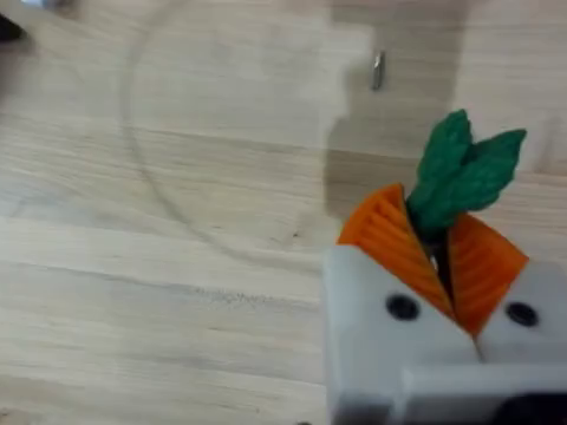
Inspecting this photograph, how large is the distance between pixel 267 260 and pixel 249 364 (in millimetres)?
100

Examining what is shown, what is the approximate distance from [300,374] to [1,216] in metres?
0.303

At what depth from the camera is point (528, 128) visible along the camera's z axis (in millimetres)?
320

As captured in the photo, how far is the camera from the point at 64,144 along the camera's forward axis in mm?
376

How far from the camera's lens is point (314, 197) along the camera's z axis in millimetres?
355

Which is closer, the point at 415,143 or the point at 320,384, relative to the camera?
the point at 415,143

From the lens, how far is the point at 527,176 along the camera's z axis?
0.327m

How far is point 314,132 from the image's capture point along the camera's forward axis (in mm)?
345

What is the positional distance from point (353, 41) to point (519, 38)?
0.399ft

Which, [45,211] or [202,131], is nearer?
[202,131]

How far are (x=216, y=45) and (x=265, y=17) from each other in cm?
4.3

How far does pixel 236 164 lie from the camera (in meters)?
0.357

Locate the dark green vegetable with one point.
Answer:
[462,171]

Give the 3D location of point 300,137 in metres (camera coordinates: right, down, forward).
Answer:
(0.014, -0.060, 0.347)

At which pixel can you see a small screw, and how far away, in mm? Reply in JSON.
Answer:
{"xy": [379, 71], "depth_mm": 330}

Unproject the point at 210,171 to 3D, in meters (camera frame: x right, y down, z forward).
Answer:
(-0.060, -0.034, 0.361)

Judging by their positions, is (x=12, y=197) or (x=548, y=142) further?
(x=12, y=197)

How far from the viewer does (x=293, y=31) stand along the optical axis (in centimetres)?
33.2

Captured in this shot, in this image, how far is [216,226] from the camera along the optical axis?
0.371 m
